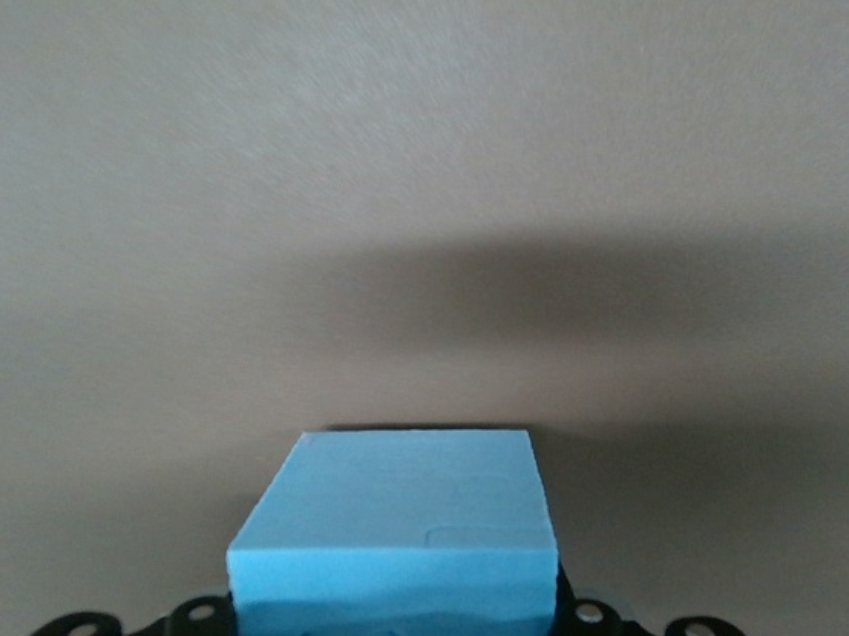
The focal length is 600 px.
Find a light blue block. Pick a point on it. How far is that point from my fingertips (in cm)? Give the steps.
Where the fingertips would meet: at (411, 554), depth ≈ 16.4 cm
Light blue block: at (391, 564), depth ≈ 10.5 cm
Ahead = object depth - fingertip depth = 10.5 - 16.4 = -5.9 cm
Right of the fingertips ≈ 0.0 cm
Down from the fingertips ≈ -2.0 cm
Distance = √(ahead² + right² + down²) = √((-5.9)² + 0.0² + (-2.0)²) = 6.2 cm
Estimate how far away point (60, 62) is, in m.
0.152
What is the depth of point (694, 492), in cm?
17.1
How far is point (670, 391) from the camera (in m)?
0.164
